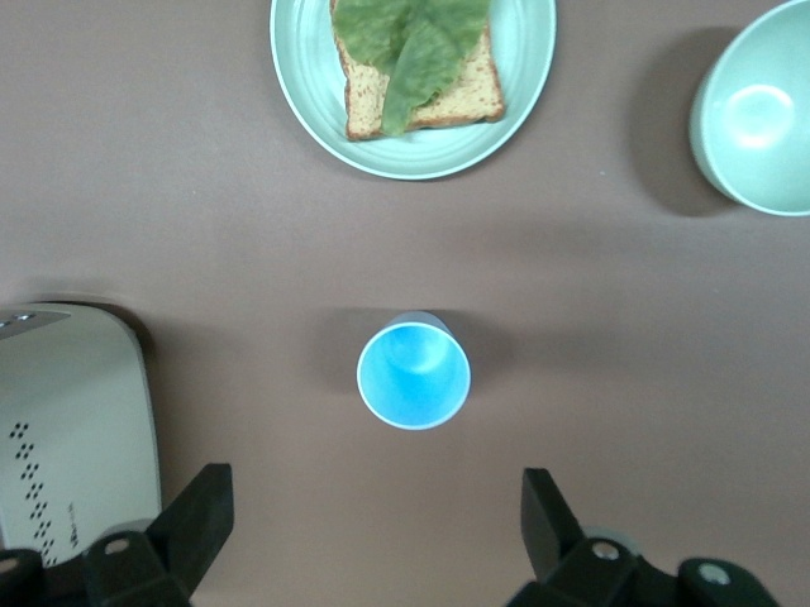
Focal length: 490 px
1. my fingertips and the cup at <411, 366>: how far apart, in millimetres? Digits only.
254
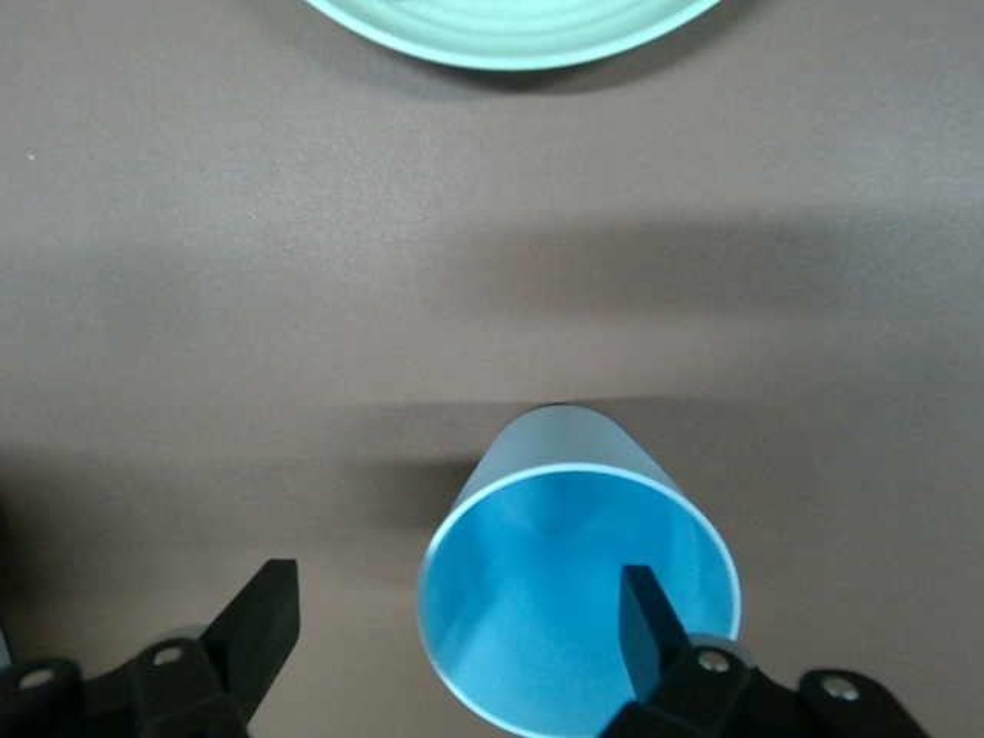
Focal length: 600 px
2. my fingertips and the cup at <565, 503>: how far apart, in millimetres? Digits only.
71
